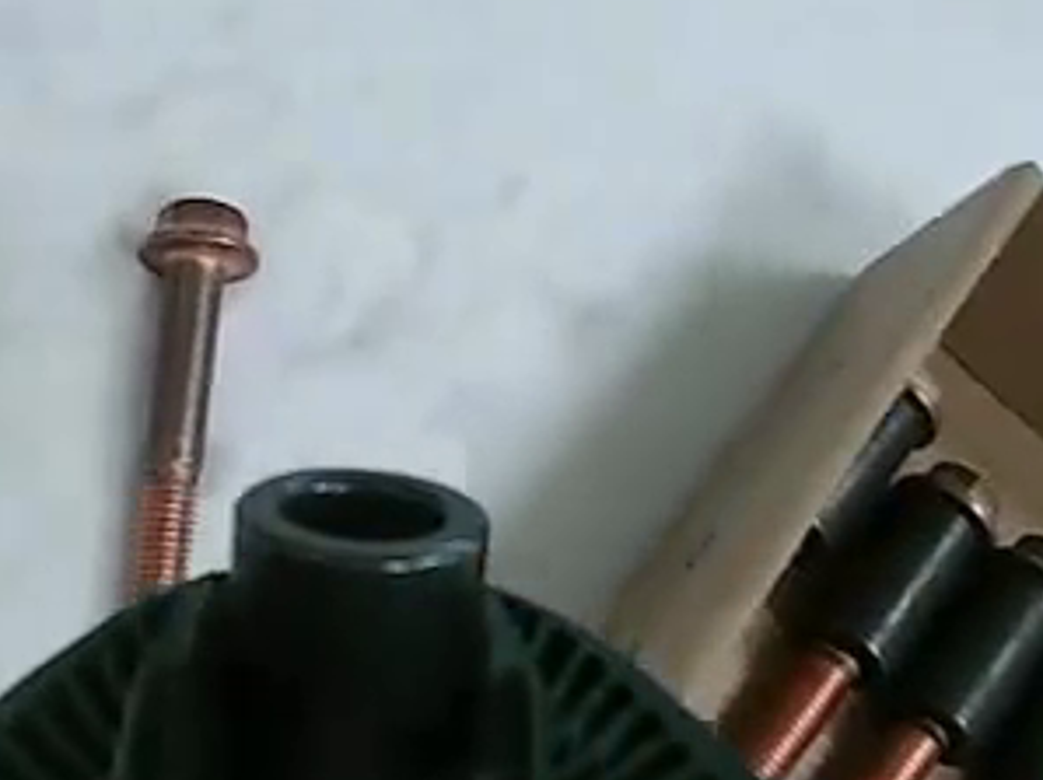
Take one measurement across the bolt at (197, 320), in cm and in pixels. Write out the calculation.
Real span: about 5.7 cm
Opposite edges: (190, 545), (201, 196)
Apparent span = sqrt((201 - 190)^2 + (545 - 196)^2) = 349 px
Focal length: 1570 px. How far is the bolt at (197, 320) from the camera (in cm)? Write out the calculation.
Depth = focal length * real span / apparent span = 1570 * 5.7 / 349 = 25.6 cm
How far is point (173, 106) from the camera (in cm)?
28.0
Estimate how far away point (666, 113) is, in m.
0.315
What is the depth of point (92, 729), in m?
0.109
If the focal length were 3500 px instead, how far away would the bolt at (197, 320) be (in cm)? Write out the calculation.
Depth = focal length * real span / apparent span = 3500 * 5.7 / 349 = 57.2 cm
